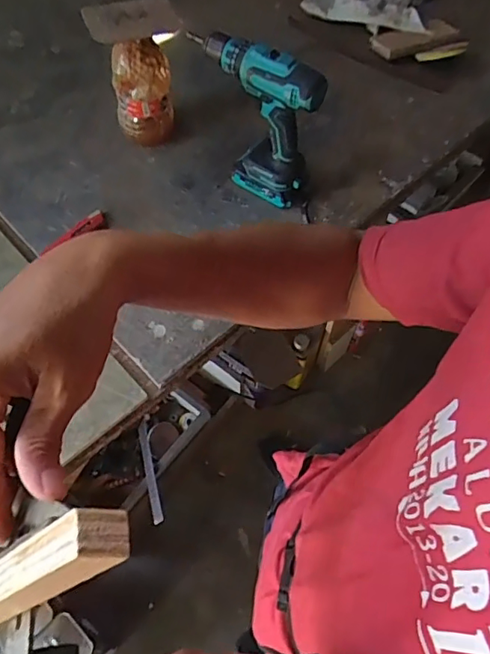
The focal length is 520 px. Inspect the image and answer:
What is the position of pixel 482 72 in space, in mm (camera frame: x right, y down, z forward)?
(432, -462, 957)

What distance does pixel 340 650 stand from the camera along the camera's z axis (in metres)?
0.357

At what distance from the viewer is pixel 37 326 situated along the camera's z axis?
25.5 centimetres

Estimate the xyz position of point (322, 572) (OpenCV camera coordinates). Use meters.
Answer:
(0.056, 0.178, 0.381)

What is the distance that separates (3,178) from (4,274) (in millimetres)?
185

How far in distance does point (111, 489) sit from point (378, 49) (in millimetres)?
1190

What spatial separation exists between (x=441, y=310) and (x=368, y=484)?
0.448 ft

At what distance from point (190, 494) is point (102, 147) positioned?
88.6 centimetres

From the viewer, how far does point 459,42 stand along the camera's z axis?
0.971m

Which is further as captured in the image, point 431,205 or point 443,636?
point 431,205

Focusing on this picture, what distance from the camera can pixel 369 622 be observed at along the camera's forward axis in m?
0.338

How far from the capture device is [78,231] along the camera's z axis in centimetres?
81.4

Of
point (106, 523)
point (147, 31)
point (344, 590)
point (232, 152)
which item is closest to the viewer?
point (106, 523)

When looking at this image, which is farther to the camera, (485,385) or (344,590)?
(344,590)

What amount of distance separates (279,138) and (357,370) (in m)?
0.898

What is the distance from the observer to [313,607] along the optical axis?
382 mm

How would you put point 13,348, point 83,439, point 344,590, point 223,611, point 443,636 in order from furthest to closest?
1. point 223,611
2. point 83,439
3. point 344,590
4. point 443,636
5. point 13,348

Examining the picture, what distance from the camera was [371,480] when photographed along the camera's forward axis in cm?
38.5

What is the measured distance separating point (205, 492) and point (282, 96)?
1.022m

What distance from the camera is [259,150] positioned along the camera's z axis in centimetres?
88.4

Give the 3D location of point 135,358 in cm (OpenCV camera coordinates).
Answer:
(-15.1, 4.4, 72.1)

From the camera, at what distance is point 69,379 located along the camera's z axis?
0.876 ft

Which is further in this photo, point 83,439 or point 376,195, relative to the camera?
point 376,195
